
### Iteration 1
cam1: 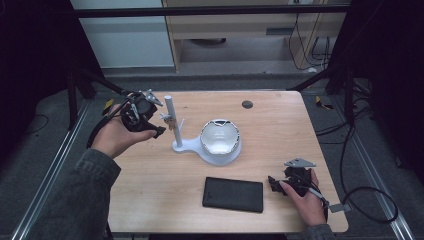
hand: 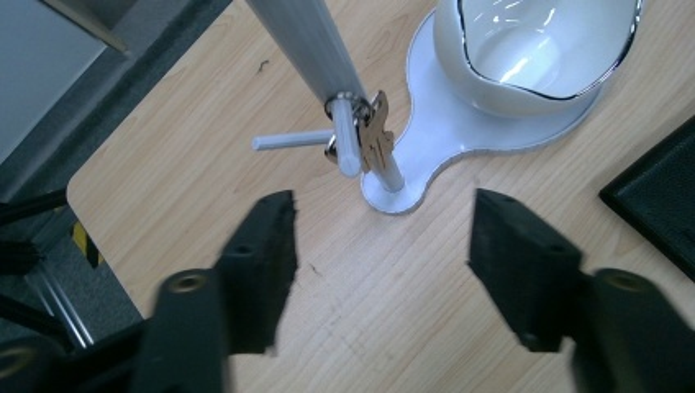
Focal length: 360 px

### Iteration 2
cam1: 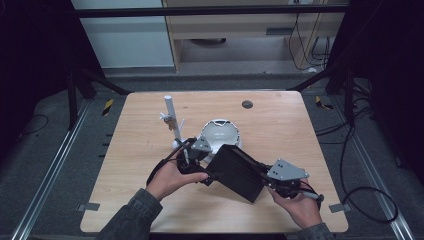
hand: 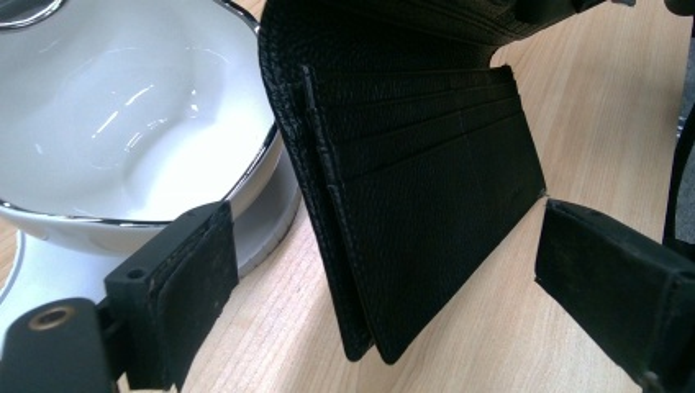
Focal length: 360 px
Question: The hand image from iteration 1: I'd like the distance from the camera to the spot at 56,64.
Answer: 110.1 cm

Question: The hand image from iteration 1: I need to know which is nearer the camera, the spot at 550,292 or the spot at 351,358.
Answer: the spot at 550,292

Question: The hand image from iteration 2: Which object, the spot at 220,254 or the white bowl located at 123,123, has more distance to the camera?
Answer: the white bowl located at 123,123

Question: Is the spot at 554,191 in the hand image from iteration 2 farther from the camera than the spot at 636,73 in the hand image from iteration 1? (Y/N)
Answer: N

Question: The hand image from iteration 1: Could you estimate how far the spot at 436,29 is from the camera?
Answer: 25.7 cm

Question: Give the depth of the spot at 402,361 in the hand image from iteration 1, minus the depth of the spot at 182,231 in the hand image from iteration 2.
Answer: 21.9 cm

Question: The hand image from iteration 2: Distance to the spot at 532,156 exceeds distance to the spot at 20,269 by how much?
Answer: 4.5 cm

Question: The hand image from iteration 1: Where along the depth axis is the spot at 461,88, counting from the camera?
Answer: 26.3 cm

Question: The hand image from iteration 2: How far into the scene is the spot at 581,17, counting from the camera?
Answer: 31.1 cm

